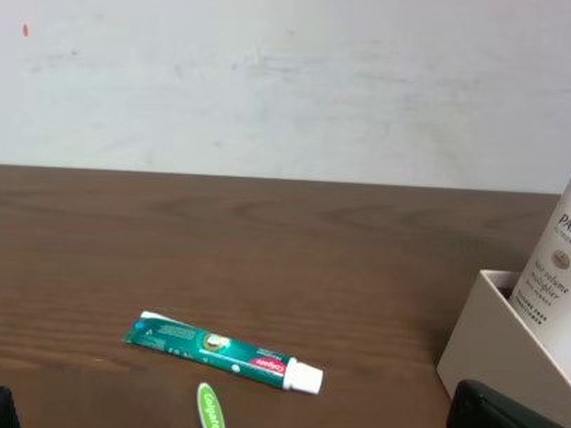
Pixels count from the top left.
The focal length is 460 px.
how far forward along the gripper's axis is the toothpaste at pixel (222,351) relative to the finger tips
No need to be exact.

around 18cm

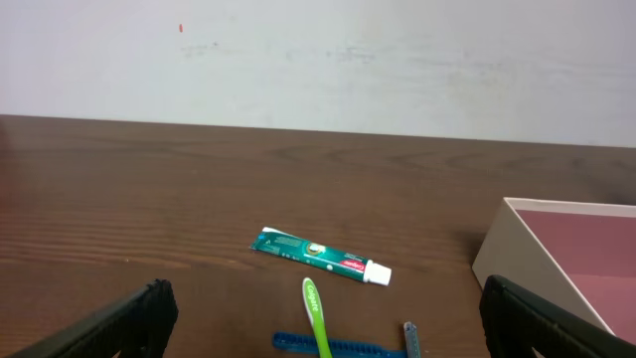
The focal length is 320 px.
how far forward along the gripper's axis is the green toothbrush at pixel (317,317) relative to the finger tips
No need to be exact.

around 11cm

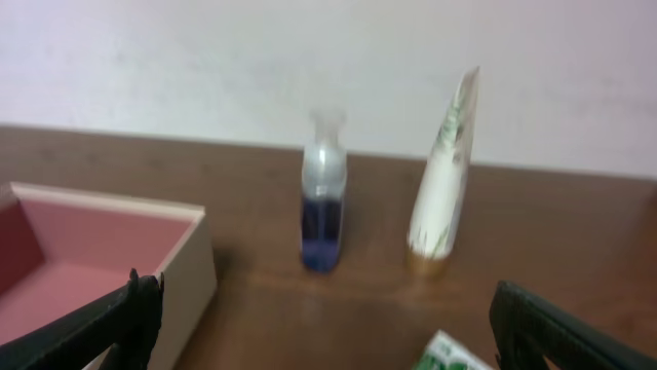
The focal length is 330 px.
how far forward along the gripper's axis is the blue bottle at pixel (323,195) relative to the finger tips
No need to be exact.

around 21cm

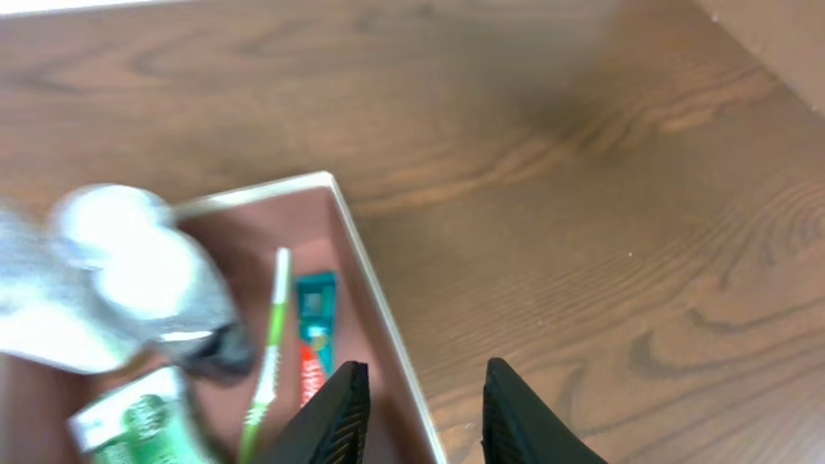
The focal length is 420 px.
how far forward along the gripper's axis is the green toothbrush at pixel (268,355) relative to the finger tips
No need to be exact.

around 16cm

